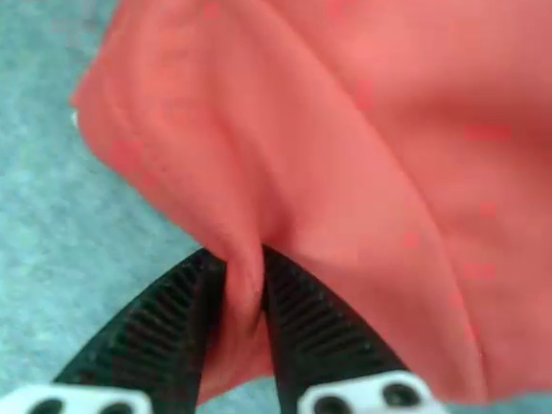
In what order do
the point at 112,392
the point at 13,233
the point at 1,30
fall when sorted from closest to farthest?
the point at 112,392 → the point at 1,30 → the point at 13,233

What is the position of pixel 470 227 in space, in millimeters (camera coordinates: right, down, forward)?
(60, 6, 138)

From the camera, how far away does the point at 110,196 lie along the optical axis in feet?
0.400

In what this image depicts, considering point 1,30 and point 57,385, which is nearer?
point 57,385

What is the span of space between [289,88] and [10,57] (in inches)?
2.73

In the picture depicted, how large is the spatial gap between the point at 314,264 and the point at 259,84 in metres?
0.056

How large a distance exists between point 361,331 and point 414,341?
6.1cm

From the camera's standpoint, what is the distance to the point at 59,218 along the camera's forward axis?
124 millimetres

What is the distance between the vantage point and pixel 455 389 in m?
0.154

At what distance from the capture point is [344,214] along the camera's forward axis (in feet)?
0.422

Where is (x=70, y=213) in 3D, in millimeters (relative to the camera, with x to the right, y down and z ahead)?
(-59, 2, 124)

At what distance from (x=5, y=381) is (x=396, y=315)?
13.9 cm

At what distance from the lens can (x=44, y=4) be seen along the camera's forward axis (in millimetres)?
99

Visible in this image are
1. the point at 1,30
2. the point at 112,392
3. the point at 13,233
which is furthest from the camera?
the point at 13,233

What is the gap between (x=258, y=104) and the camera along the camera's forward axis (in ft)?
0.381

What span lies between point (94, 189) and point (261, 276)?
0.053 metres

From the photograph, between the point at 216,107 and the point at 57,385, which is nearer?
the point at 57,385

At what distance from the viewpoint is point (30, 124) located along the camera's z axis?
11.1cm

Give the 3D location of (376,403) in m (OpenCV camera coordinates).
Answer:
(0.017, 0.033, 0.075)

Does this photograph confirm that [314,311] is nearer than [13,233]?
Yes

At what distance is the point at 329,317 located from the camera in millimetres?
101

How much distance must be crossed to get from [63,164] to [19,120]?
0.60 inches

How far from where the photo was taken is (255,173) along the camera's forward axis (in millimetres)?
123
